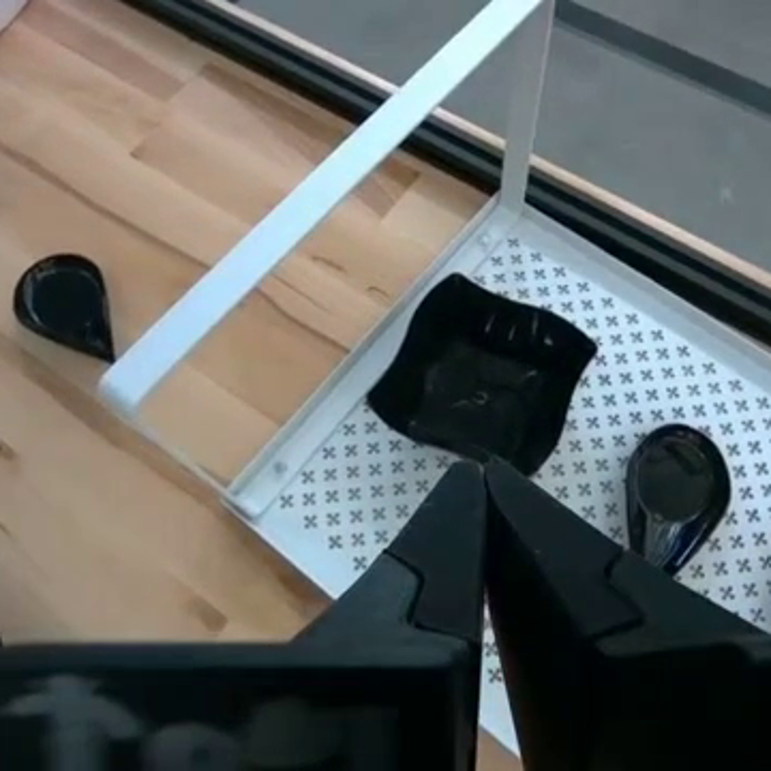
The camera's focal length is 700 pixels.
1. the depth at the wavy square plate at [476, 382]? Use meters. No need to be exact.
The camera is 0.36 meters from the wavy square plate at [476, 382].
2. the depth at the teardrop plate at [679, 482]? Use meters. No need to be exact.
The camera is 0.34 meters from the teardrop plate at [679, 482].
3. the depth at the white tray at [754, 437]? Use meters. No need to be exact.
The camera is 0.36 meters from the white tray at [754, 437].
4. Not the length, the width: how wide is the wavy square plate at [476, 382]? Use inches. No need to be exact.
Somewhere near 3 inches.
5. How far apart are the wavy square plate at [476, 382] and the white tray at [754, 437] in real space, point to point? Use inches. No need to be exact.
Just about 6 inches.
